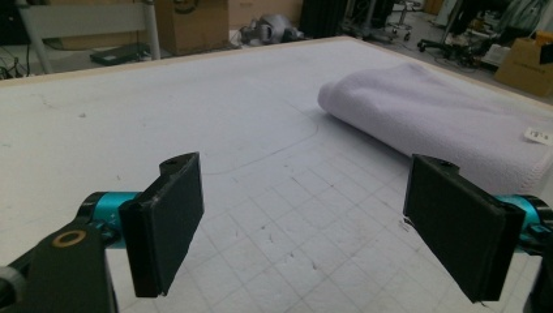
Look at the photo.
which one is more distant the spot at pixel (x=527, y=64) or the spot at pixel (x=491, y=223) Answer: spot at pixel (x=527, y=64)
Compare the depth of the spot at pixel (x=170, y=274) and the spot at pixel (x=508, y=72). Which is farther? Answer: spot at pixel (x=508, y=72)
The spot at pixel (x=390, y=162) and the spot at pixel (x=408, y=210): which of them is farther from the lens? Answer: spot at pixel (x=390, y=162)
Along the viewing direction, how far away is the spot at pixel (x=185, y=175) (cm)? Number only. Answer: 8.7
